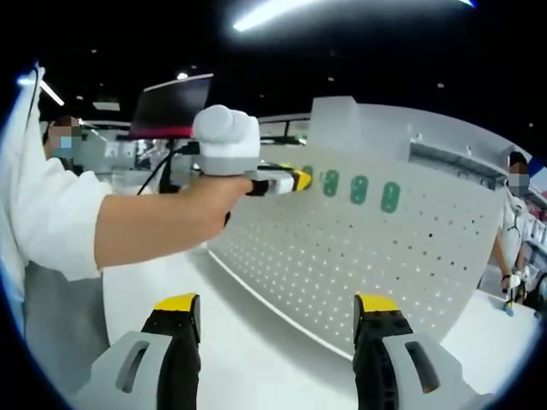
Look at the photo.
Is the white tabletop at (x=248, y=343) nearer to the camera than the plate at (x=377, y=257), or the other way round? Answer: plate
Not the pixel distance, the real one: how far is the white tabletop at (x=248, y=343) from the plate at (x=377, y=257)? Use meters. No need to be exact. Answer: 0.28
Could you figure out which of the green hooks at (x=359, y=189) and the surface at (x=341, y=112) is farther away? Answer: surface at (x=341, y=112)
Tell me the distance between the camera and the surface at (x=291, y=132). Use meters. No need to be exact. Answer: 3.85
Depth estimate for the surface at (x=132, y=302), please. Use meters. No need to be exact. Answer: 0.27
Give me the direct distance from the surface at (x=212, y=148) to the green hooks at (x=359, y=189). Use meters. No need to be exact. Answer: 0.22
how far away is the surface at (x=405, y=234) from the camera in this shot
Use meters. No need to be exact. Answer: 0.21
